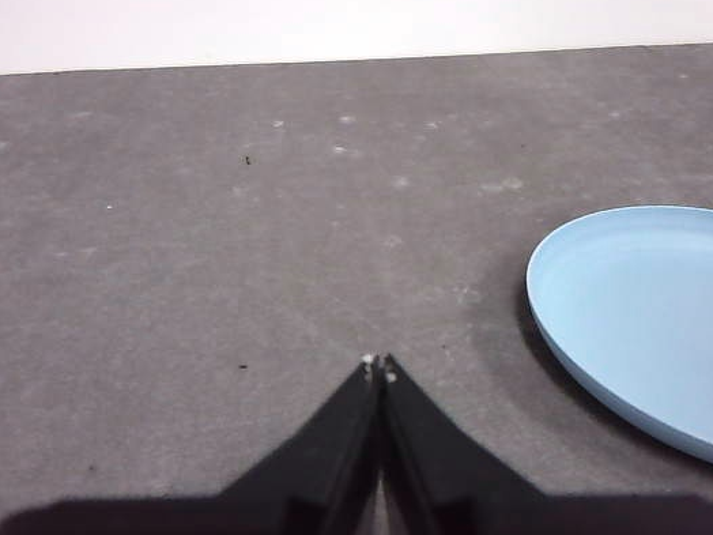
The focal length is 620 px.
Q: Which of point <638, 51> or the plate @ <675, 326> is the shorter distance from the camera?
A: the plate @ <675, 326>
Q: What is the depth value of point <139, 488>? No need to be exact.
A: 10 inches
Q: What distance is point <135, 301> from the camera at? No need to be exact.
A: 14 inches
Q: Check which of point <679, 362> and point <38, 271> is farther from the camera.
A: point <38, 271>
Q: does point <33, 25> sit further than 36 inches away from the lens
(yes/no)
A: no
Q: Estimate the distance between the camera and point <538, 424>. No need to be exact.
A: 11 inches
Q: How far from point <139, 488> is the plate @ <675, 326>? No need to be exact.
A: 11 inches
